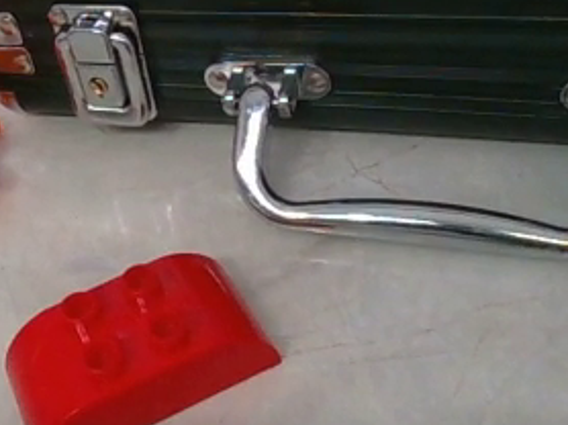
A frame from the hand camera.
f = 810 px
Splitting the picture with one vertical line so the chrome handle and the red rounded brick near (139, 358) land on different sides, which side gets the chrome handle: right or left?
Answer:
right
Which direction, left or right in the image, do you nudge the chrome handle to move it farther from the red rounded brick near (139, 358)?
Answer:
right
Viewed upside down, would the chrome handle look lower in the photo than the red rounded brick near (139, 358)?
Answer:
yes
